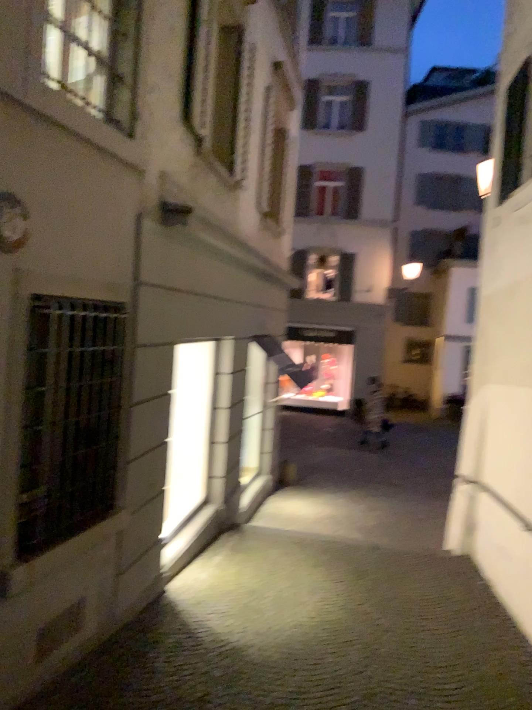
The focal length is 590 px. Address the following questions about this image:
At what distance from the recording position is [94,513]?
383 cm

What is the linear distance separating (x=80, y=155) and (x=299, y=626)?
12.1 ft

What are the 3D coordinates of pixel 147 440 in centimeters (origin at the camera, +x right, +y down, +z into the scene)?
(-93, 74, 466)

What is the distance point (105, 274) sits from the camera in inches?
148

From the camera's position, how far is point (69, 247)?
10.9 ft

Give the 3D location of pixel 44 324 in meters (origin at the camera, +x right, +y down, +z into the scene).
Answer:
(-1.16, -0.12, 3.10)

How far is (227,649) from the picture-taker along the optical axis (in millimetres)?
4109

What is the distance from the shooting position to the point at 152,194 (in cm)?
432

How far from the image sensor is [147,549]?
4.76m

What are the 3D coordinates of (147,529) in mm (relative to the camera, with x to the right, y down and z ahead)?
(-951, 1468, 4754)

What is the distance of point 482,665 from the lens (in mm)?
4164

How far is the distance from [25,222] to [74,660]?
8.91 ft

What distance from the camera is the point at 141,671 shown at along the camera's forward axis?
12.1ft

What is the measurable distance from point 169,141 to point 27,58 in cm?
176

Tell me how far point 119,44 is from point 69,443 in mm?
2614

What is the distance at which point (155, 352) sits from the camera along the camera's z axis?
4668 mm
